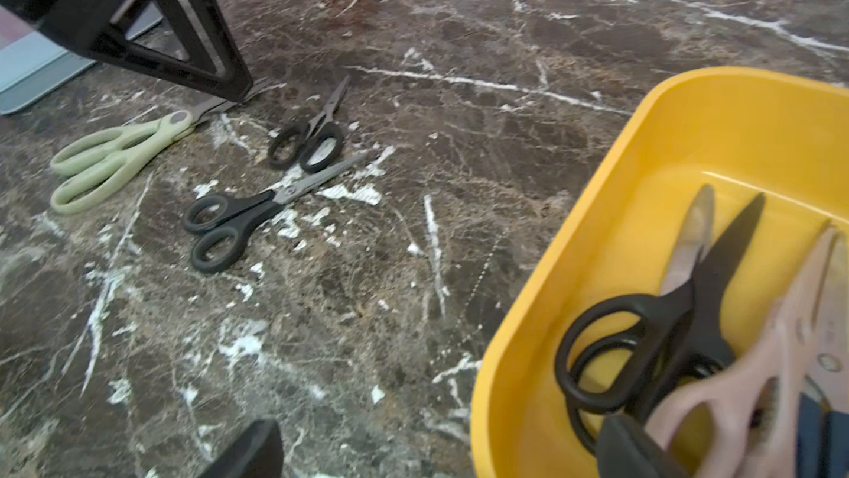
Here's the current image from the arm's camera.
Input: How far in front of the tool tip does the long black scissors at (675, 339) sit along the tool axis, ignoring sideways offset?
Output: 3.0 in
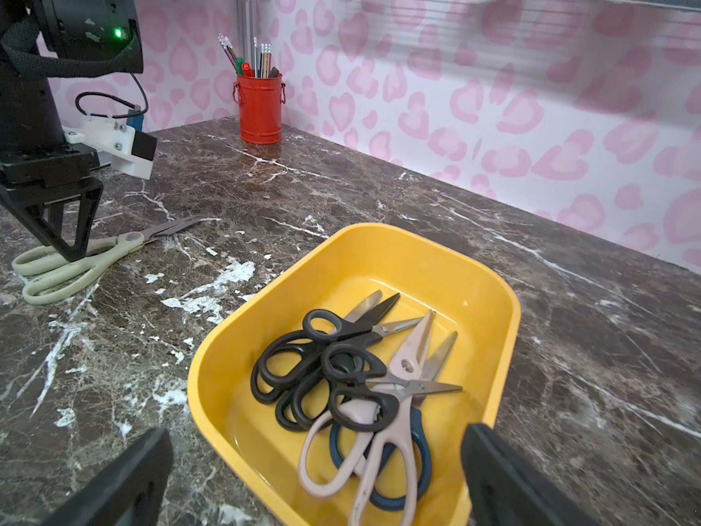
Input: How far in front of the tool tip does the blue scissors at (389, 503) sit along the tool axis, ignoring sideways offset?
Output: 1.6 in
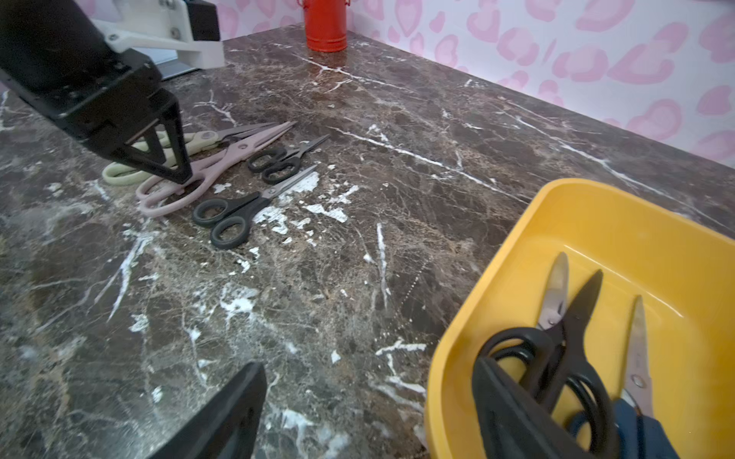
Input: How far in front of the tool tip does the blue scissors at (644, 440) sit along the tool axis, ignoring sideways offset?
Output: 0.8 in
